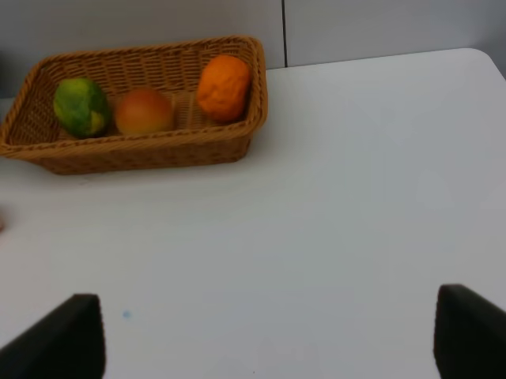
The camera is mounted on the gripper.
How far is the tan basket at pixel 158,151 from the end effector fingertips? 41.6 centimeters
